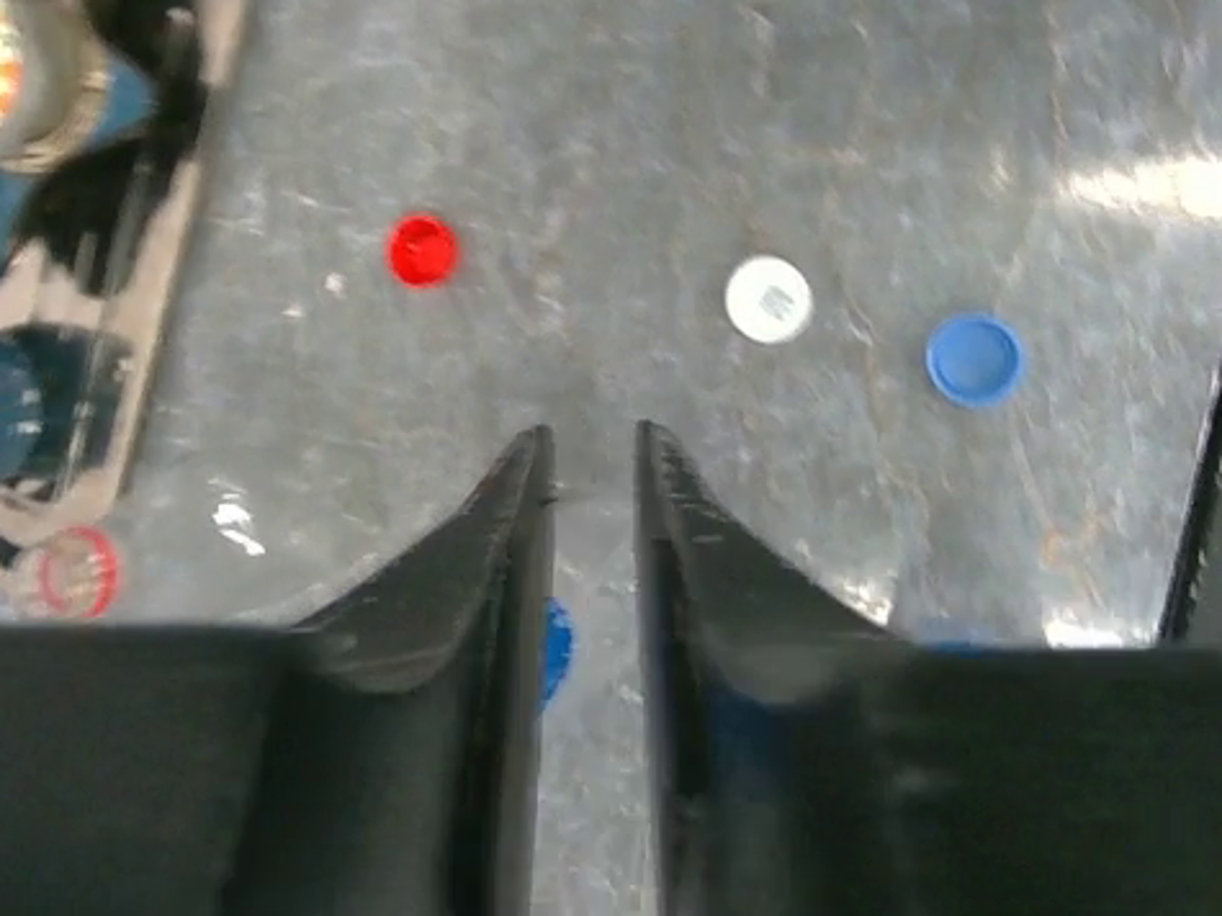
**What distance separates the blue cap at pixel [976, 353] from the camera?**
14.4 in

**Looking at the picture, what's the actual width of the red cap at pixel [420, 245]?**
1.2 in

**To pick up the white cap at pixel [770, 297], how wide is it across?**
1.3 in

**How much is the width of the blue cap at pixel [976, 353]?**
1.3 in

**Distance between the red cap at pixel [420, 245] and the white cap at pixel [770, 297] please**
6.0 in

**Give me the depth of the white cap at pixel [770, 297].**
15.2 in

